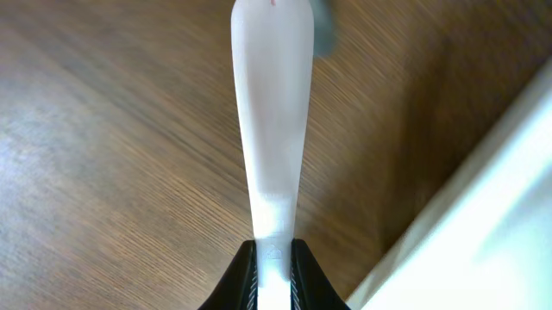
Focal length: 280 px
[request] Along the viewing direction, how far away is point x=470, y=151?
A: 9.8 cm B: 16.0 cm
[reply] B: 16.0 cm
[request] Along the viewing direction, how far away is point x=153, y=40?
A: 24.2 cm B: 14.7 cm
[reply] B: 14.7 cm
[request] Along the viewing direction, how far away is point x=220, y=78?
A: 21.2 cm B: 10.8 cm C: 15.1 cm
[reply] C: 15.1 cm
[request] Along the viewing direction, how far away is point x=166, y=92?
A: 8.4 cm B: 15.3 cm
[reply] B: 15.3 cm
